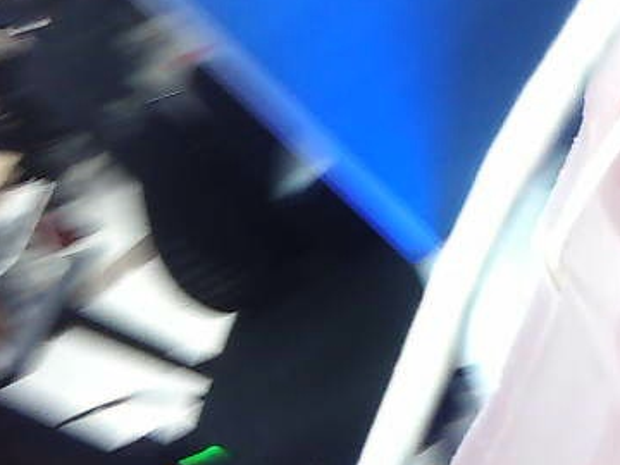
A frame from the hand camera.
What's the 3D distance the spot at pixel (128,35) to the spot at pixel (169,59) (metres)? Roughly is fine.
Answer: ~0.1 meters.
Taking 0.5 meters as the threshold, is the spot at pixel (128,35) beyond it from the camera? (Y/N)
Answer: Y.
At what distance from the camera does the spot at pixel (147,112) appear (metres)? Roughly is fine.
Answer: ~1.3 meters.
